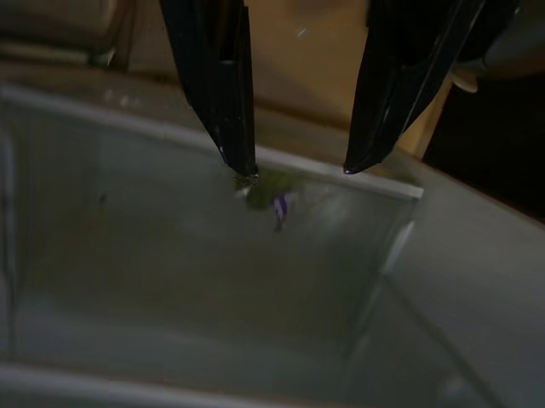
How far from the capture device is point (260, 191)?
536mm

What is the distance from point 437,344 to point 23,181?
46.7 cm

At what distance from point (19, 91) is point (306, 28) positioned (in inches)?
18.41

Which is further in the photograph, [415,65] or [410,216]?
[410,216]

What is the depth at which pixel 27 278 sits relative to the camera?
41.7 centimetres

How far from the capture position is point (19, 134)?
353mm

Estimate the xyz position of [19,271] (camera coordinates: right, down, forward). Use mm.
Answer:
(-307, 75, 408)

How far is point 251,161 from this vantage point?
0.331 ft

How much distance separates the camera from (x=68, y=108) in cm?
33.7

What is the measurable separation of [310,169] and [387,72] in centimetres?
30.8

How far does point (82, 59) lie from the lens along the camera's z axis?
514 millimetres

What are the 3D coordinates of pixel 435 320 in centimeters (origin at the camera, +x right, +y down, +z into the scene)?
(16.1, 10.8, 32.7)

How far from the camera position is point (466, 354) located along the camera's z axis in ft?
0.921

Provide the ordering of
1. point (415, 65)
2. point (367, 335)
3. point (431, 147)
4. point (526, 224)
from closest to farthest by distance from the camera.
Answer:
point (415, 65)
point (526, 224)
point (367, 335)
point (431, 147)

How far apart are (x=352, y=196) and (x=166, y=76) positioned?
429mm

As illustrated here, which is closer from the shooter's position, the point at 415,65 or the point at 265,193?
the point at 415,65

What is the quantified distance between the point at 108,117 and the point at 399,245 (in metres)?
0.362

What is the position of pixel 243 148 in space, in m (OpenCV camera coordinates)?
(-0.008, -0.017, 0.093)

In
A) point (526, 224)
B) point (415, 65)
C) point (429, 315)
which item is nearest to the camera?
point (415, 65)

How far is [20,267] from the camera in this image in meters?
0.407

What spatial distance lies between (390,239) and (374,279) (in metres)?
0.060

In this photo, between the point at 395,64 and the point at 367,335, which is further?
the point at 367,335

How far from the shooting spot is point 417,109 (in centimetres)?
7.8
